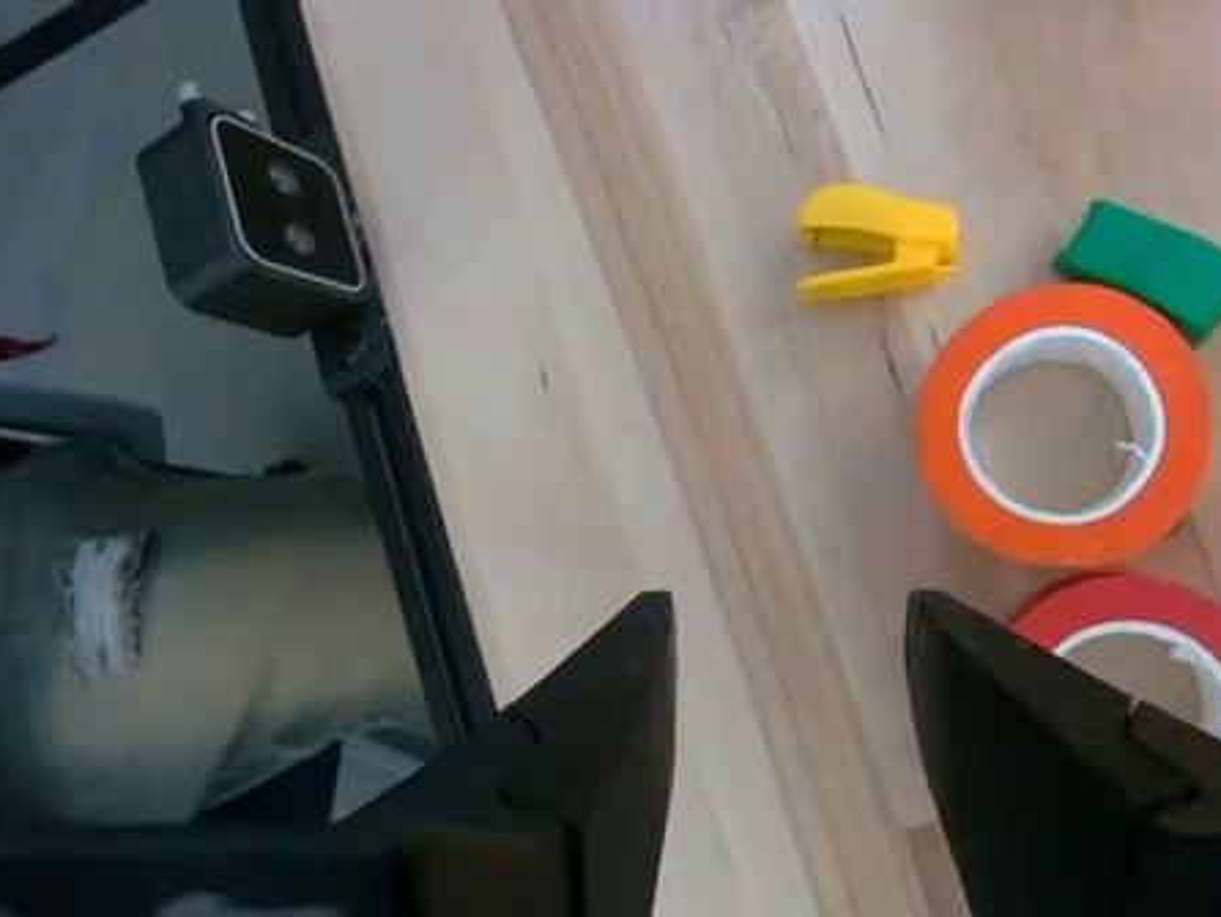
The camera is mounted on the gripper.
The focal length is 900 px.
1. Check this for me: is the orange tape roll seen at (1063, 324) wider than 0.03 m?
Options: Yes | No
Yes
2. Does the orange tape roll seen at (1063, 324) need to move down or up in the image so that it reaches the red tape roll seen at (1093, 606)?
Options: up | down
down
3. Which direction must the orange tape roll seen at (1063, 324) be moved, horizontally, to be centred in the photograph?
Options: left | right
left
